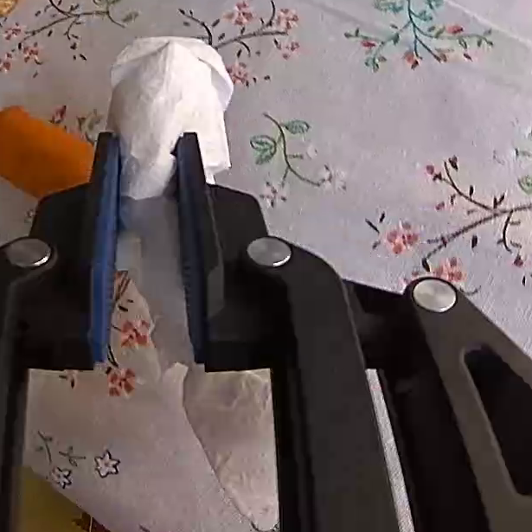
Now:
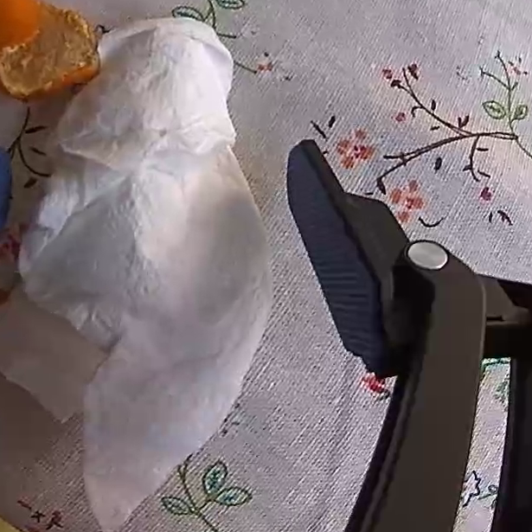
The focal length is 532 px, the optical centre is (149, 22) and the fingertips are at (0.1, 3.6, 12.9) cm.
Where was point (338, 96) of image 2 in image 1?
[387, 195]
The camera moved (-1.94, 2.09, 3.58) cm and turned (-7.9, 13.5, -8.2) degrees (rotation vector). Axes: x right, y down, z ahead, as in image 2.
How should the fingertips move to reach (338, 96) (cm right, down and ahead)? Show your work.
Same point in image 1: (387, 195)
Lens distortion: too large to triangulate
Estimated depth ≈ 13.3 cm
Right of the camera ≈ 5.0 cm
Down from the camera ≈ 1.9 cm
Offset = (right, down, depth) - fingertips = (5.0, 1.9, 13.3) - (0.1, 3.6, 12.9) = (4.9, -1.7, 0.4) cm
If I closed now, would that point be between the fingertips? maybe
